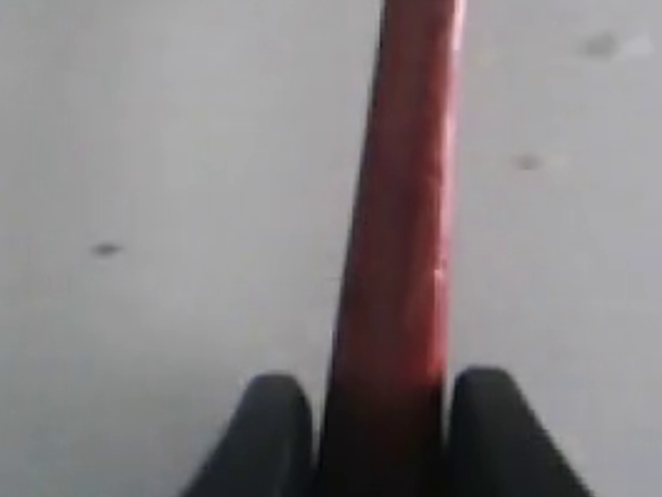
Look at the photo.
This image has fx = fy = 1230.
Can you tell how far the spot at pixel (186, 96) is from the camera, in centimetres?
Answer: 13.2 centimetres.
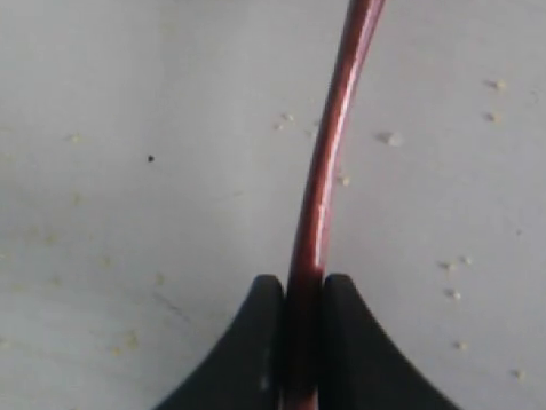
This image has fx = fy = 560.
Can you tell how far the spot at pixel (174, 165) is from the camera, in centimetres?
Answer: 13.8 centimetres.
